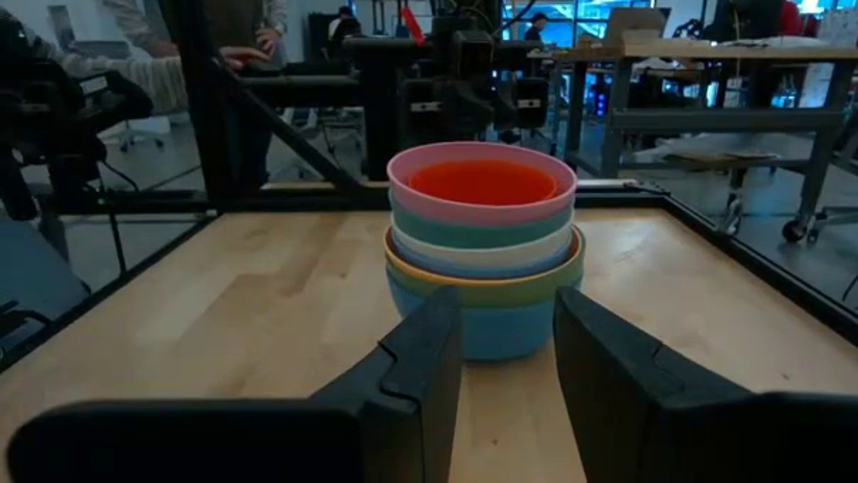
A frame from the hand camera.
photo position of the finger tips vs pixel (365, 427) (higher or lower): Higher
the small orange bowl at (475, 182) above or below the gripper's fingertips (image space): Above
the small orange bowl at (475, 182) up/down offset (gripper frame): Down by 0.054 m
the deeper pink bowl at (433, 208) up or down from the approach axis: Down
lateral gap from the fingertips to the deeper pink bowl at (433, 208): Left by 0.028 m
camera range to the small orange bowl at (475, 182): 0.426 m
